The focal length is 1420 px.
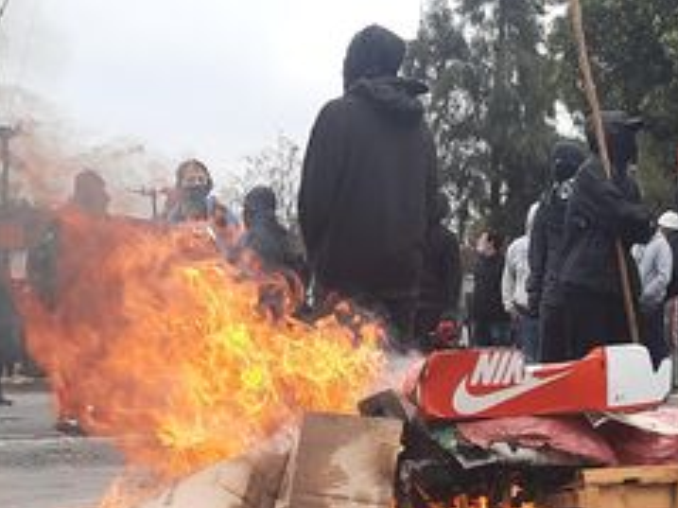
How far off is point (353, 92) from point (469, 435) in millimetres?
2279

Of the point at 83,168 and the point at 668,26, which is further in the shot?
the point at 668,26

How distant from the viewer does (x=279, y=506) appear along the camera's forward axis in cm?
380

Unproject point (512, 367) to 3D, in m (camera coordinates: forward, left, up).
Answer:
(3.91, -0.48, -0.31)

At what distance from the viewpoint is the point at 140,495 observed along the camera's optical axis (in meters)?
4.50

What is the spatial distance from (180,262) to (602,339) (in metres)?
4.00

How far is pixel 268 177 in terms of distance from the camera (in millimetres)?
45691

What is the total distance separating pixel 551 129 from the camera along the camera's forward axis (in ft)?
148

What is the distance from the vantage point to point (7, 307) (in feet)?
35.5

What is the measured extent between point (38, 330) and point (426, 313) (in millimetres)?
5168

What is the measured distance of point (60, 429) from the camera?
1155cm

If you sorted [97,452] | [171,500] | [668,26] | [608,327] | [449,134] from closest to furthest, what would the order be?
1. [171,500]
2. [608,327]
3. [97,452]
4. [668,26]
5. [449,134]

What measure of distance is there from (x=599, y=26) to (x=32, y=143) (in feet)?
52.6

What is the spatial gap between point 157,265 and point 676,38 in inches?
644

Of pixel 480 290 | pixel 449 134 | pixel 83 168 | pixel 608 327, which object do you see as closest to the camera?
pixel 83 168

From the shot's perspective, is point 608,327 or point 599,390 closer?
point 599,390

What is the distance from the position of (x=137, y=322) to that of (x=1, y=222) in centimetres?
389

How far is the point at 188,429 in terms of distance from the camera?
164 inches

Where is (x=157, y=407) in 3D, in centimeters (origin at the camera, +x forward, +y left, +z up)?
(433, 54, -46)

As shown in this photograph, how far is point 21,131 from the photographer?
668 cm

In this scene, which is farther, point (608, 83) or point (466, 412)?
point (608, 83)

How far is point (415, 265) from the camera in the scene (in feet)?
19.4

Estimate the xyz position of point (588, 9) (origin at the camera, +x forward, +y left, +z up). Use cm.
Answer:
(2137, -376, 368)
